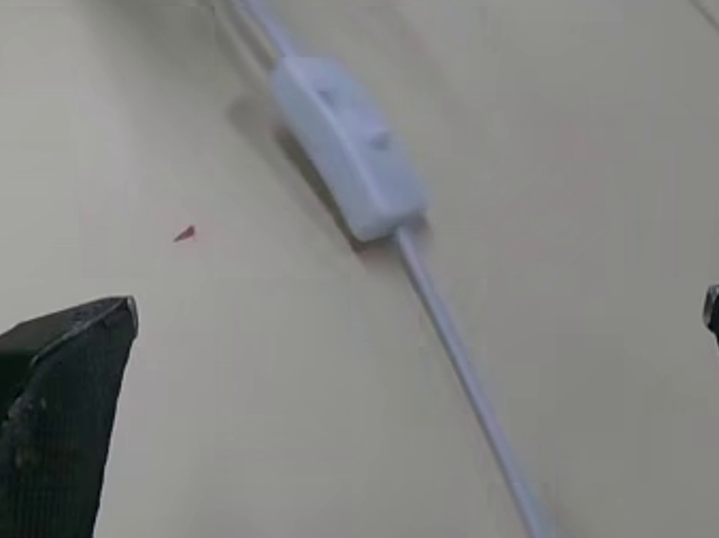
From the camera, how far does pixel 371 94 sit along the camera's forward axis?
26.9 centimetres

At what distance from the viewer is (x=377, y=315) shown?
22.8 cm

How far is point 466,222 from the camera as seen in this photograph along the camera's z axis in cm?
25.0

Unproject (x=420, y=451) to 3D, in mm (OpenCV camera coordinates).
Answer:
(15, 45, 208)

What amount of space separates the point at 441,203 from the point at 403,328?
0.046 metres

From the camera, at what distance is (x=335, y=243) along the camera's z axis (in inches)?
9.36

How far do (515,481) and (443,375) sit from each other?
1.28 inches

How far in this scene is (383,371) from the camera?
0.219 meters

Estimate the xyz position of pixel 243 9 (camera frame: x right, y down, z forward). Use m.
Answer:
(-0.039, -0.087, 0.278)

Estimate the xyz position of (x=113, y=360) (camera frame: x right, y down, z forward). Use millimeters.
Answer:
(-28, 11, 96)

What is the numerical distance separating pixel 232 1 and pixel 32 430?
0.232 m

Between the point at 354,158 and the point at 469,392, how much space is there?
0.069 metres

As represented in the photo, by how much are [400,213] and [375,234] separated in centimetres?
1.2

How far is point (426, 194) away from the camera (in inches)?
9.03

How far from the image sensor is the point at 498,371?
0.738 ft

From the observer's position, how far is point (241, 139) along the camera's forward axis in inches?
9.85

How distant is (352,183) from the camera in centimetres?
23.1
